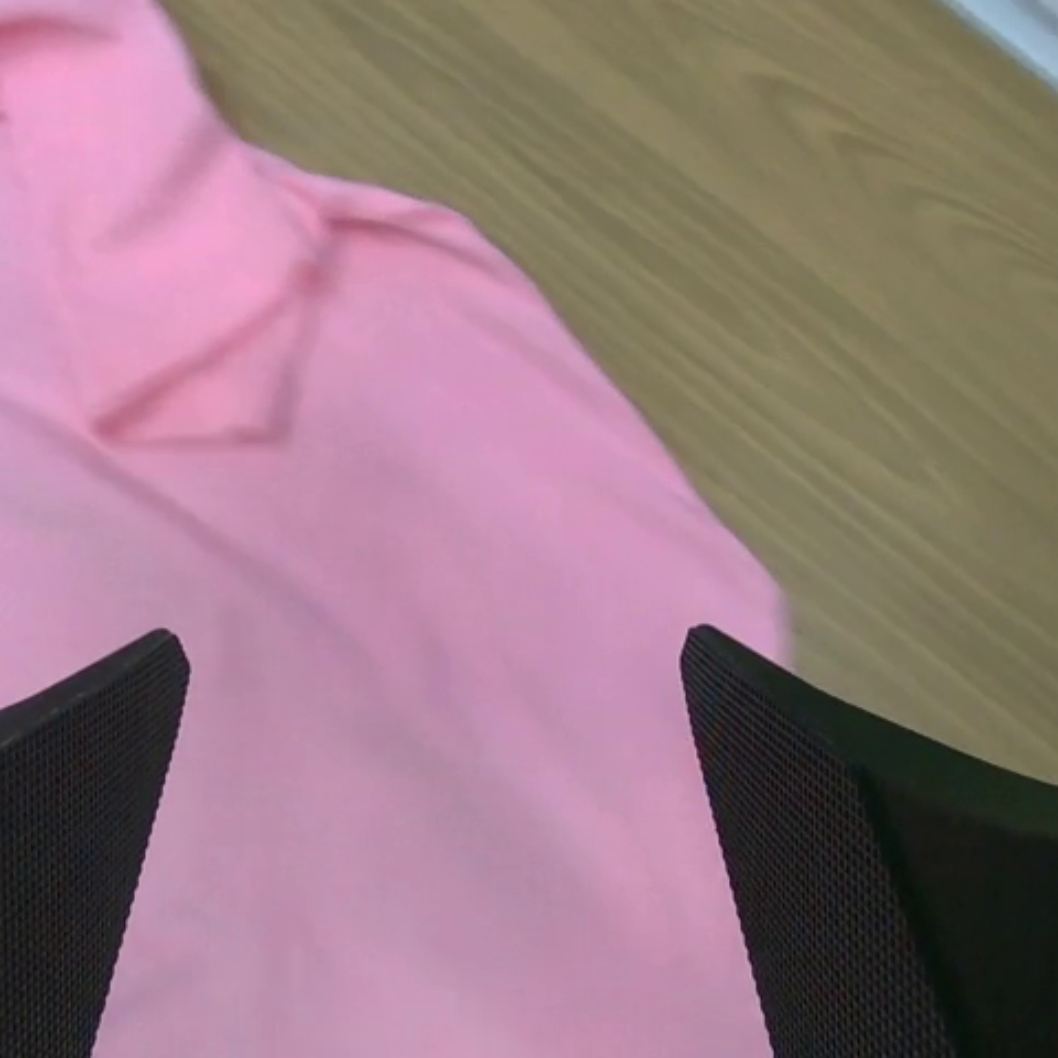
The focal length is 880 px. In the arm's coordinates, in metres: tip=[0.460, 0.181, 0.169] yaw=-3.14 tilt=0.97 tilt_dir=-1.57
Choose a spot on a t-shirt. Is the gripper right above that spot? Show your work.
T-shirt: pixel (106, 375)
Spot straight below the gripper: (443, 635)
Offset right in the image ≈ -0.116 m
Offset up in the image ≈ 0.090 m
Image right, in the arm's axes = (cos(yaw), sin(yaw)) = (cos(-3.14), sin(-3.14)) = (-1.000, -0.002)
Image up, in the arm's axes = (-sin(yaw), cos(yaw)) = (0.002, -1.000)
Move = offset right · image right + offset up · image up = -0.116 · (-1.000, -0.002) + 0.090 · (0.002, -1.000) = (0.116, -0.090) m
New position = tip + move = (0.460, 0.181) + (0.116, -0.090) = (0.576, 0.091) m
Length of the move = √(0.116² + (-0.090)²) = 0.147 m
Lined up (within 0.02 m)? 0.147 ≥ 0.02, so no
